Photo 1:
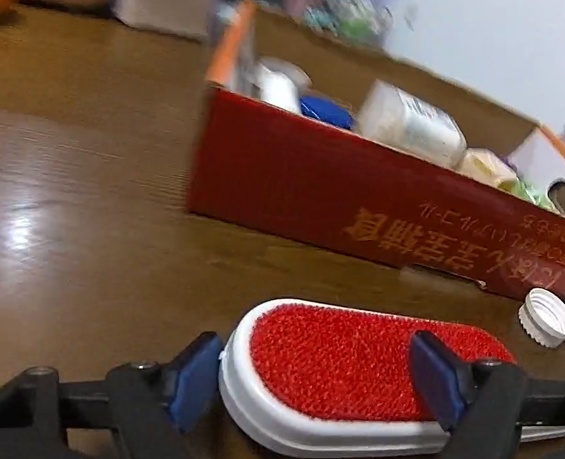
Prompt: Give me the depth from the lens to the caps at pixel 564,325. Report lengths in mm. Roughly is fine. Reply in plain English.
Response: The camera sees the caps at pixel 564,325 at a depth of 256 mm.

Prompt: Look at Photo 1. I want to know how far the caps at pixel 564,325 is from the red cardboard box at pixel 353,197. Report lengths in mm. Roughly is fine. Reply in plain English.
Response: In the real scene, the caps at pixel 564,325 and the red cardboard box at pixel 353,197 are separated by 162 mm, point to point.

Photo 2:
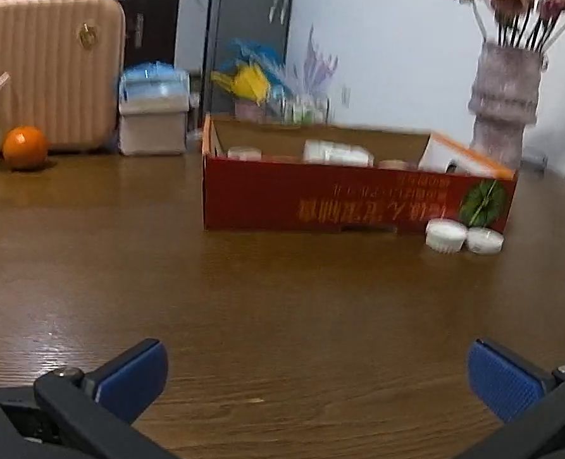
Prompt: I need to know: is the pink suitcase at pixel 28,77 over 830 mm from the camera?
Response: Nope.

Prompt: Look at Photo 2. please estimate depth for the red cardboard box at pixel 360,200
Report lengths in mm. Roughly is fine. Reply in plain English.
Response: The red cardboard box at pixel 360,200 has a depth from the camera of 446 mm.

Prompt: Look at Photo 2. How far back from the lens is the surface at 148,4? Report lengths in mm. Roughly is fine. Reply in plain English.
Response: Looking through the camera, the surface at 148,4 is about 4347 mm away.

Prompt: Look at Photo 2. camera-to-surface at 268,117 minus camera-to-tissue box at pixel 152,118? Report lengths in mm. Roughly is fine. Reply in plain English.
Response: The difference in camera distance, the surface at 268,117 minus the tissue box at pixel 152,118, is 1901 mm.

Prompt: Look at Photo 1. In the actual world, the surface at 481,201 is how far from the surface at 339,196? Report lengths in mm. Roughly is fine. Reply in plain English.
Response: distance from the surface at 481,201 to the surface at 339,196 is roughly 77 mm

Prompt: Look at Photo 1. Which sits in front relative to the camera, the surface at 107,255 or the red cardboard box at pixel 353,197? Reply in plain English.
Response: Between the red cardboard box at pixel 353,197 and the surface at 107,255, the nearer to the camera turns out to be the surface at 107,255.

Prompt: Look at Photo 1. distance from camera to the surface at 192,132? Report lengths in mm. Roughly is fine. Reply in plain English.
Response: The surface at 192,132 appears at a camera distance of 314 mm.

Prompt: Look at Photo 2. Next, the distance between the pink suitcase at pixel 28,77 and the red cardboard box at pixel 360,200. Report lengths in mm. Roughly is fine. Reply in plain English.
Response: The estimated distance from the red cardboard box at pixel 360,200 to the pink suitcase at pixel 28,77 is 496 mm.

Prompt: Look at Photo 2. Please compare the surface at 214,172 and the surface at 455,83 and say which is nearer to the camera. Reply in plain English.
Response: The nearer to the camera, of the surface at 214,172 and the surface at 455,83, is the surface at 214,172.

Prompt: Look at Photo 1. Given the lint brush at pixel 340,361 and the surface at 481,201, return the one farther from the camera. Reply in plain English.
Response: Between the lint brush at pixel 340,361 and the surface at 481,201, the object deeper in the scene is the surface at 481,201.

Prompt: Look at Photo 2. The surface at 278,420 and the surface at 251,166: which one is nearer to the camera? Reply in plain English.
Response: Of the surface at 251,166 and the surface at 278,420, the one nearer the lens is the surface at 278,420.

